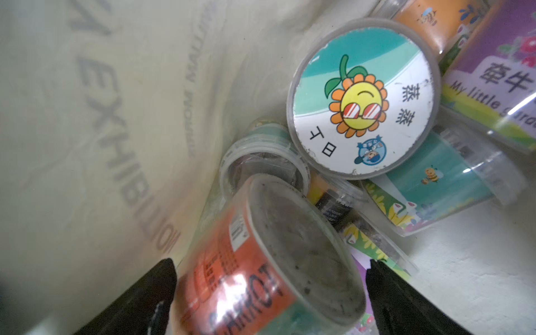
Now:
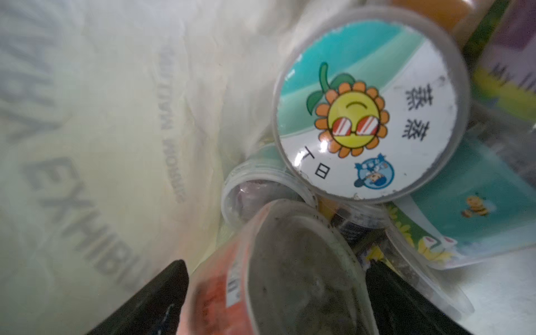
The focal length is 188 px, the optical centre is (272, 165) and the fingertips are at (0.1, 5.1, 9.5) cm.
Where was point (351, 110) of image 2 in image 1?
[361, 97]
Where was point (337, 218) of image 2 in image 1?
[324, 199]
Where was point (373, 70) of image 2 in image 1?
[382, 68]
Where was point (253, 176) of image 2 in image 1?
[259, 148]
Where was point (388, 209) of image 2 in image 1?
[367, 186]
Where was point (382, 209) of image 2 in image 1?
[362, 190]
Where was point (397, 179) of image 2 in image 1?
[387, 156]
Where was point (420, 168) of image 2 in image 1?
[404, 147]
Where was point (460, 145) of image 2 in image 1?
[430, 131]
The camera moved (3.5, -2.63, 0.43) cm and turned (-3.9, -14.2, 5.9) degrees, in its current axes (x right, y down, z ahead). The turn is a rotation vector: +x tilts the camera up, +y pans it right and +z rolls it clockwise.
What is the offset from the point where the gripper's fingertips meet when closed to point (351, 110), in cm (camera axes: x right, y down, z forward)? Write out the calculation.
Same point in image 1: (361, 97)
Lens distortion: small
Corrected for the turn = (361, 97) rotated by (3.9, 14.2, -5.9) degrees = (421, 56)
Parallax in x = 421 - 351 = 70 px
Pixels from centre = 421 - 272 = 149 px
Depth = (focal length · move right - pixels from centre · move ahead) / parallax = (188 · 3.5 - 149 · 0.43) / 70 = (658 - 64.07) / 70 = 593.93 / 70 = 8.5 cm
Right of the camera ≈ 3.5 cm
Down from the camera ≈ -2.3 cm
Offset = (right, down, depth) - fingertips = (3.5, -2.3, 8.5) - (0.1, 5.1, 9.5) = (3.4, -7.4, -1.0) cm
Is that point where the fingertips would close? no
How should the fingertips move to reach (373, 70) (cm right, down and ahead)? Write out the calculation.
Same point in image 1: (382, 68)
Lens distortion: small
Corrected for the turn = (382, 68) rotated by (3.9, 14.2, -5.9) degrees = (449, 12)
Parallax in x = 449 - 373 = 76 px
Pixels from centre = 449 - 272 = 177 px
Depth = (focal length · move right - pixels from centre · move ahead) / parallax = (188 · 3.5 - 177 · 0.43) / 76 = (658 - 76.11) / 76 = 581.89 / 76 = 7.7 cm
Right of the camera ≈ 4.1 cm
Down from the camera ≈ -3.6 cm
Offset = (right, down, depth) - fingertips = (4.1, -3.6, 7.7) - (0.1, 5.1, 9.5) = (4.0, -8.7, -1.8) cm
Is that point where the fingertips would close? no
